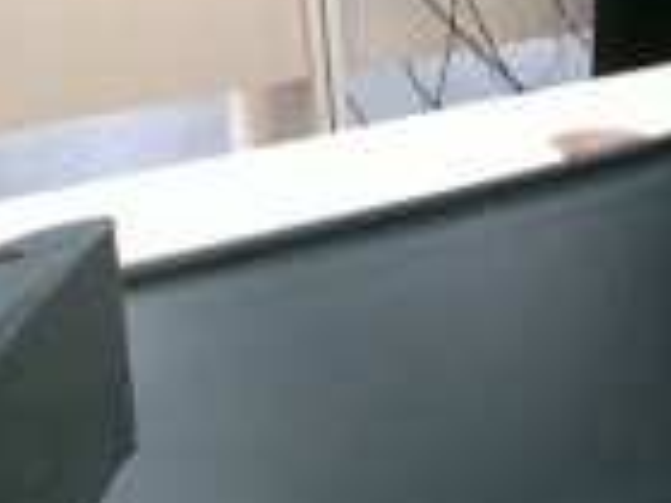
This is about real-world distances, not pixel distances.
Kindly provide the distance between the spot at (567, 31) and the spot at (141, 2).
In the real scene, the spot at (567, 31) and the spot at (141, 2) are separated by 0.71 m, point to point.
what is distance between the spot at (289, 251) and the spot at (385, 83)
In the real scene, the spot at (289, 251) and the spot at (385, 83) are separated by 1.69 m, point to point.
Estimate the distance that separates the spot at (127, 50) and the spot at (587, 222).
Measured in 3D, the distance from the spot at (127, 50) to the spot at (587, 222) is 1.23 m.
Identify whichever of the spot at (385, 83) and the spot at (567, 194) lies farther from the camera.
Between the spot at (567, 194) and the spot at (385, 83), the one that lies farther from the camera is the spot at (385, 83).
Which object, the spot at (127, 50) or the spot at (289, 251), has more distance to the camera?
Between the spot at (127, 50) and the spot at (289, 251), the object deeper in the scene is the spot at (127, 50).
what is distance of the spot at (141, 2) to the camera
Relative to the camera, the spot at (141, 2) sits at a depth of 1.46 m.
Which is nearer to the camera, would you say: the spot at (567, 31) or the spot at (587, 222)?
Of the spot at (567, 31) and the spot at (587, 222), nearest the camera position is the spot at (587, 222).
